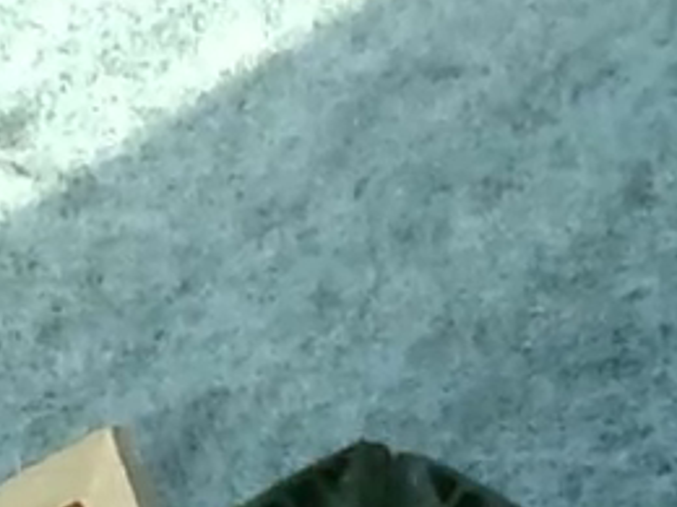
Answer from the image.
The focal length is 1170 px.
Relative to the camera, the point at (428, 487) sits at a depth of 12 centimetres.
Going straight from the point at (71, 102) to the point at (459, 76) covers 7 centimetres.
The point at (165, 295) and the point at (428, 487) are 9 centimetres apart.
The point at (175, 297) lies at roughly 21 centimetres from the camera.
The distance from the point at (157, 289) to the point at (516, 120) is 7 centimetres.
